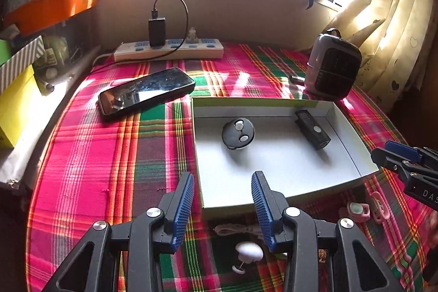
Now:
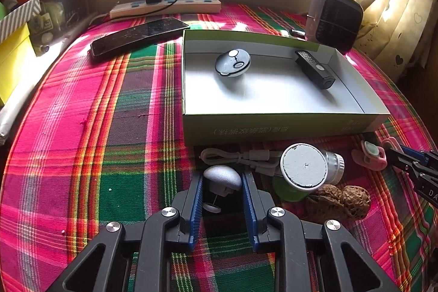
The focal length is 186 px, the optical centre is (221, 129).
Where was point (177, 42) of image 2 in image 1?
[184, 102]
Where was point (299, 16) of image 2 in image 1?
[299, 54]
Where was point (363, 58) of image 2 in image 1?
[359, 97]
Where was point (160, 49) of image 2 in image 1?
[168, 110]
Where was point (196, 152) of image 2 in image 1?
[210, 225]
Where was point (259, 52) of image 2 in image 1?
[262, 114]
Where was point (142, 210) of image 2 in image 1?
[171, 270]
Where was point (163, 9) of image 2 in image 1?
[167, 54]
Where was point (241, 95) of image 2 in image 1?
[246, 167]
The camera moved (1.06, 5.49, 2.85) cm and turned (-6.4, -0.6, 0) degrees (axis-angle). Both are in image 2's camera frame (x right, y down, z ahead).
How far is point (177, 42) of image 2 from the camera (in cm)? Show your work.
Same point in image 1: (184, 102)
Lens distortion: too large to triangulate
Depth ≈ 24.9 cm
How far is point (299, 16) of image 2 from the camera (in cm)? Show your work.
Same point in image 1: (299, 54)
Lens distortion: too large to triangulate
Depth ≈ 48.7 cm
